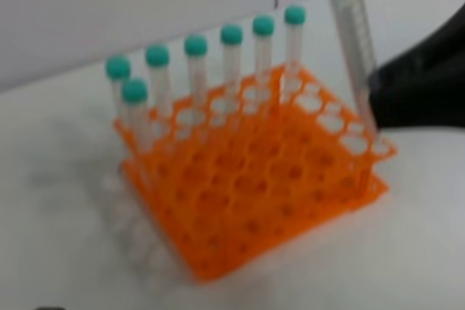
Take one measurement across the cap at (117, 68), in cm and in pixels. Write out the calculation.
True span ≈ 1.9 cm
Opposite edges: (105, 68), (130, 68)
Apparent span = 130 − 105 = 25 px
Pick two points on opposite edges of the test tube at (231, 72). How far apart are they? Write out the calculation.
True span ≈ 8.3 cm
Opposite edges: (231, 25), (231, 111)
Apparent span = 111 − 25 = 86 px
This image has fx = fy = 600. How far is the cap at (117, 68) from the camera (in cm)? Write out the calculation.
Distance from the camera = focal length × true span ÷ apparent span = 600 × 1.9 ÷ 25 = 45.6 cm
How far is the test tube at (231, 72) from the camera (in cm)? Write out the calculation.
Distance from the camera = focal length × true span ÷ apparent span = 600 × 8.3 ÷ 86 = 57.9 cm
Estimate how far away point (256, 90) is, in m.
0.548
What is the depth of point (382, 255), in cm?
50.4
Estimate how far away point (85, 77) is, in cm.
66.1
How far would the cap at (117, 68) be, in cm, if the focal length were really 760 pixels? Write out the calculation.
Distance from the camera = focal length × true span ÷ apparent span = 760 × 1.9 ÷ 25 = 57.8 cm
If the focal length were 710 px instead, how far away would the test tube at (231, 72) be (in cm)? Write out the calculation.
Distance from the camera = focal length × true span ÷ apparent span = 710 × 8.3 ÷ 86 = 68.5 cm
